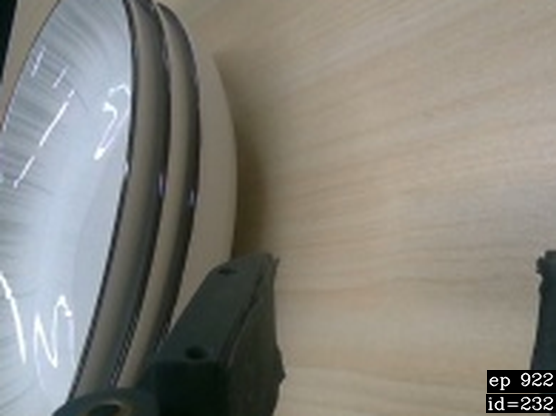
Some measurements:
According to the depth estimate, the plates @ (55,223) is 29.6 centimeters from the camera.
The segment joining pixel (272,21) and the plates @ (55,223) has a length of 14.3 centimeters.
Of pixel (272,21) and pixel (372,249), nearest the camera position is pixel (372,249).
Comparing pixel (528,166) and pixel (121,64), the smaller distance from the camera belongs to pixel (528,166).
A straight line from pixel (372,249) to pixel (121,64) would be 15.1 centimeters long.
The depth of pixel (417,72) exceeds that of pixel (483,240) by 2.7 centimeters.
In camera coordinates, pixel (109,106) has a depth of 27.6 centimeters.
